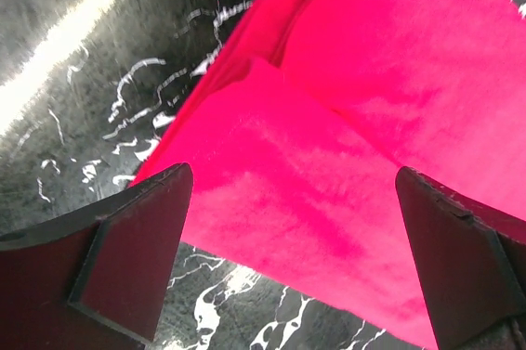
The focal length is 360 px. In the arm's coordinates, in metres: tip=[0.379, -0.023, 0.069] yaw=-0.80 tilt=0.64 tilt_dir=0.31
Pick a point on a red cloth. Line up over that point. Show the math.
Red cloth: pixel (381, 57)
Where the gripper would land: (266, 140)
Error right in the image ≈ 0.065 m
Error up in the image ≈ 0.043 m
Image right, in the arm's axes = (cos(yaw), sin(yaw)) = (cos(-0.80), sin(-0.80)) = (0.697, -0.717)
Image up, in the arm's axes = (-sin(yaw), cos(yaw)) = (0.717, 0.697)
Move = error right × image right + error up × image up = 0.065 × (0.697, -0.717) + 0.043 × (0.717, 0.697) = (0.076, -0.017) m
Target = tip + move = (0.379, -0.023) + (0.076, -0.017) = (0.455, -0.040) m
Distance to move = √(0.076² + (-0.017)²) = 0.078 m
Lined up already (within 0.02 m)? 0.078 ≥ 0.02, so no
